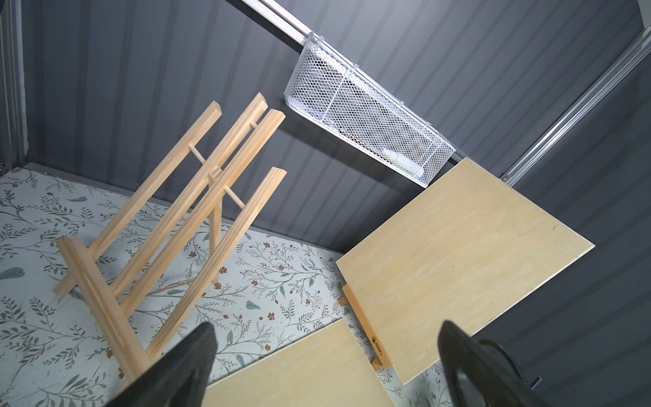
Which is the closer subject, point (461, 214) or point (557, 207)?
point (461, 214)

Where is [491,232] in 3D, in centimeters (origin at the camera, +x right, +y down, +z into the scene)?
(36.9, 6.0, 50.6)

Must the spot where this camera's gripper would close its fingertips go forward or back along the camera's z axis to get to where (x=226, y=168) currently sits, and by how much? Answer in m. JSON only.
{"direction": "forward", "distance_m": 0.188}

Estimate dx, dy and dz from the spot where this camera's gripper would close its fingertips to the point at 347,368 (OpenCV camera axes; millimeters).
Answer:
(47, 278, 389)

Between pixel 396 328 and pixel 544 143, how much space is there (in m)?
0.702

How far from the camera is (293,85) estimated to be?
1.455ft

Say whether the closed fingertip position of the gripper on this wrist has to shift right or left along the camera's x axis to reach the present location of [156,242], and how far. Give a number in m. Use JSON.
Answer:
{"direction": "left", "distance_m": 0.220}

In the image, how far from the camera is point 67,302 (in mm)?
331

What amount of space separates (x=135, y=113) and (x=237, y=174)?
361mm

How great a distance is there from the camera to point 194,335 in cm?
8.3

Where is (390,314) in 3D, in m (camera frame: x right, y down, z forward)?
(0.150, 0.240, 0.526)

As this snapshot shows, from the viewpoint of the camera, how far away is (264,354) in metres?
0.421

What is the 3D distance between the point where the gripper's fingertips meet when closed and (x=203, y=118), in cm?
30.8

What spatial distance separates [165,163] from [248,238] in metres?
0.333

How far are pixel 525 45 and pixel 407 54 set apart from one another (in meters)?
0.301

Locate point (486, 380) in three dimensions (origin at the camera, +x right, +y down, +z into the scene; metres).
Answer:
(0.048, 0.049, 0.068)

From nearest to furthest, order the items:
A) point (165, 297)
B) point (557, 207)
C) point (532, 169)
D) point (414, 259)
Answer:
1. point (165, 297)
2. point (414, 259)
3. point (557, 207)
4. point (532, 169)

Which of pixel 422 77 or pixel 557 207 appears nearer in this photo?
pixel 422 77

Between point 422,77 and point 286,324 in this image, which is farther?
point 422,77

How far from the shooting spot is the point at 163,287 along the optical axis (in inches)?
16.32

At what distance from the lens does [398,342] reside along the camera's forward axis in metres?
0.496

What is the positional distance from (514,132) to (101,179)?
110.8cm

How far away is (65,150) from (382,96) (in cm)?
66.0

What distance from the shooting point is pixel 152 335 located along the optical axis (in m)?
0.355

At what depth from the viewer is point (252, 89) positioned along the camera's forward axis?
19.15 inches

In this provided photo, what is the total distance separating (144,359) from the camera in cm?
26.3

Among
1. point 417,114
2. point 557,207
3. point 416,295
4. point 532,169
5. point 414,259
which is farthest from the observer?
point 532,169
